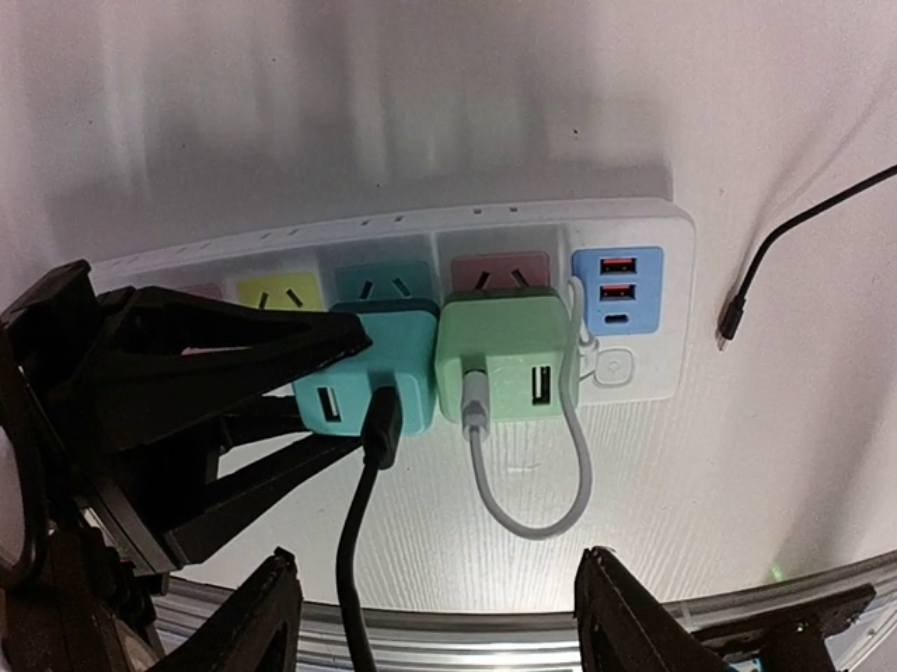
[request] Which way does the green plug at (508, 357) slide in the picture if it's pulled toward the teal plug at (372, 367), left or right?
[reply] left
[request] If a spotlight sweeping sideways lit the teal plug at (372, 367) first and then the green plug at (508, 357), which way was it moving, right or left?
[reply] right
